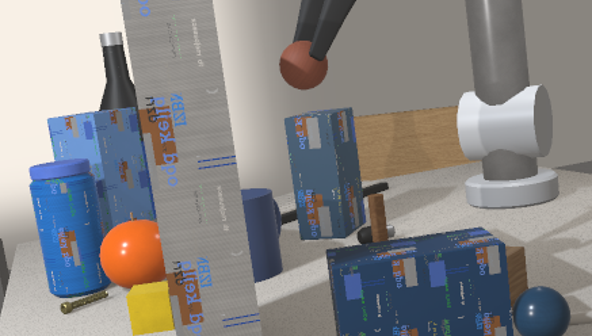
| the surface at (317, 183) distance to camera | 41.5 in. |
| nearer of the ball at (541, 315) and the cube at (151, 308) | The ball. |
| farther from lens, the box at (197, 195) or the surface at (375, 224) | The surface at (375, 224). |
